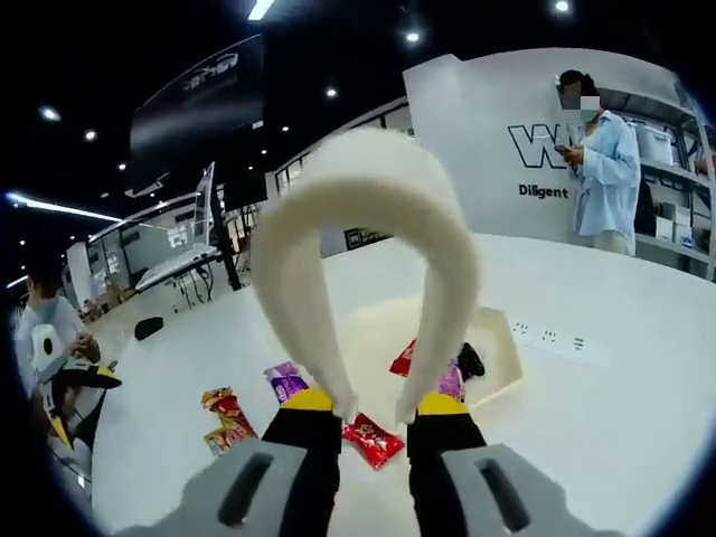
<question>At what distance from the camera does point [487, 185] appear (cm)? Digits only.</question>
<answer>210.6</answer>
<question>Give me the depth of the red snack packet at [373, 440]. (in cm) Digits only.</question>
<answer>14.6</answer>
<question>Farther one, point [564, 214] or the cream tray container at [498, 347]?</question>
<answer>point [564, 214]</answer>
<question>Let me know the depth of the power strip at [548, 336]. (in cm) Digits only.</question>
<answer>22.4</answer>
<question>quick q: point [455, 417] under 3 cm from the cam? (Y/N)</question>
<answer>N</answer>
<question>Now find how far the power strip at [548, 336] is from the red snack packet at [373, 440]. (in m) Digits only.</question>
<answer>0.235</answer>
